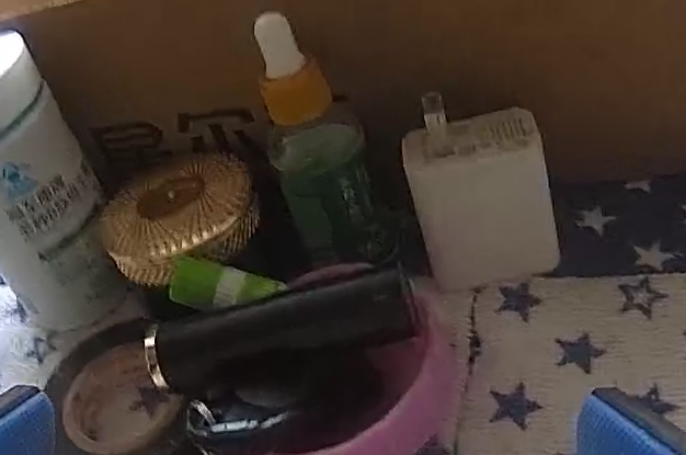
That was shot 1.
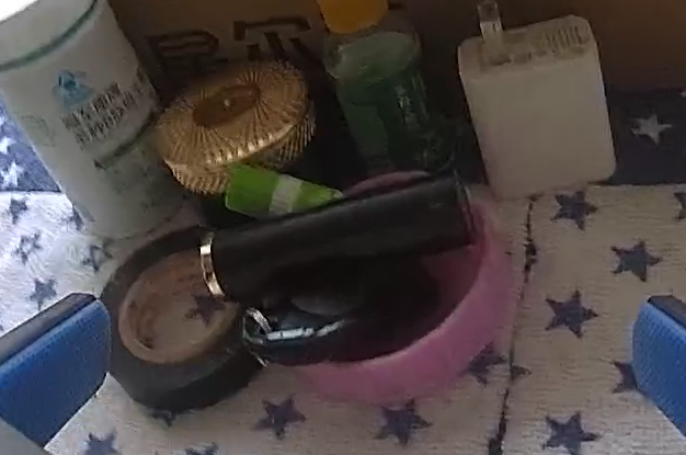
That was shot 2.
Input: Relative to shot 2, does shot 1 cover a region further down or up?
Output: up
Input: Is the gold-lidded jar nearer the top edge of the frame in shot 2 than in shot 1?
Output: yes
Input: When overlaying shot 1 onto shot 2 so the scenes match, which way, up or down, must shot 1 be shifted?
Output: up
